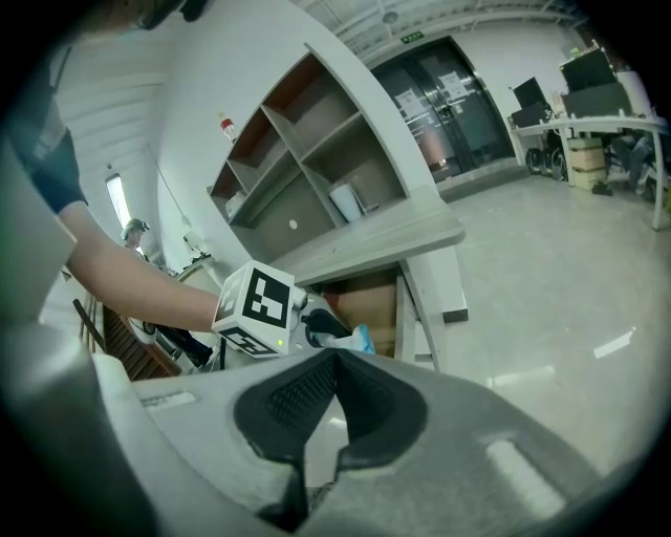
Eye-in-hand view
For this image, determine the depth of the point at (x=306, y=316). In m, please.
Approximately 0.219 m
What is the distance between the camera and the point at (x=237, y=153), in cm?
Approximately 56.5 cm
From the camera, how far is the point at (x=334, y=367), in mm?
Approximately 100 mm
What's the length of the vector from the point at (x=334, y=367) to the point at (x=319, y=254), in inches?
Approximately 12.4 in
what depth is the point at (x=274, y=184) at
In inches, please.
Approximately 26.2 in
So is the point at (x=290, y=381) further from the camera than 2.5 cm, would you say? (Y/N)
Y
